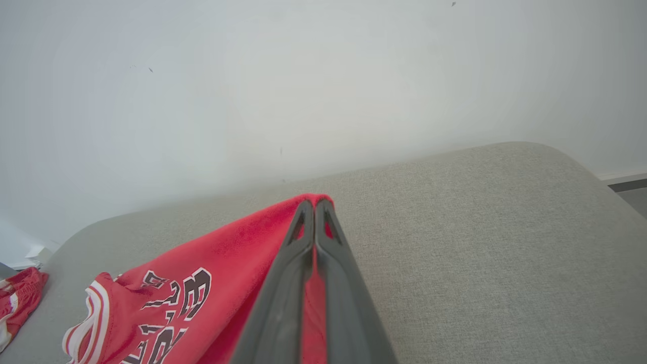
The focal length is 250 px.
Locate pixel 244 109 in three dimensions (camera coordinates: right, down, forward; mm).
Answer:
(-176, -201, 544)

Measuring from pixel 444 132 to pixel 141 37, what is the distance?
649 mm

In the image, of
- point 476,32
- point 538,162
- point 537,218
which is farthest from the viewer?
point 476,32

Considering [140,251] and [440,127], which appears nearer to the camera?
[140,251]

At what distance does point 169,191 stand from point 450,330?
75.8 centimetres

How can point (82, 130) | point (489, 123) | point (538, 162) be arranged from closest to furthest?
point (538, 162) → point (489, 123) → point (82, 130)

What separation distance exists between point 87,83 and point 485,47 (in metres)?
0.818

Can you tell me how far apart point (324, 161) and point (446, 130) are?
0.287 metres

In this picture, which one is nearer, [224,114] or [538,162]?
[538,162]

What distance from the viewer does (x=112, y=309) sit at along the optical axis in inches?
11.76

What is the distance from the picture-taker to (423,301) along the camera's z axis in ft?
0.839

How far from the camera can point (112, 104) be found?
0.545m

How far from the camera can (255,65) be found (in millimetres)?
485

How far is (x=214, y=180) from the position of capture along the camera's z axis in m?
0.675

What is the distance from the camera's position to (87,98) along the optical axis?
538 mm

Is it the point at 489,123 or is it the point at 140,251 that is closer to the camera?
the point at 140,251

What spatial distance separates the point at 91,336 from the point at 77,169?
0.614 metres

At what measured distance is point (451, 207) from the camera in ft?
1.102

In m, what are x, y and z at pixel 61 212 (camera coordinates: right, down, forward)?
(-0.880, 0.041, 0.783)

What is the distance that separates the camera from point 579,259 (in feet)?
0.814

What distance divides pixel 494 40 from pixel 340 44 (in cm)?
27.7

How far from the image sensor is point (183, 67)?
491 millimetres

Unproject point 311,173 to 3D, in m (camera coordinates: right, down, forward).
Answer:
(-0.033, -0.070, 0.645)
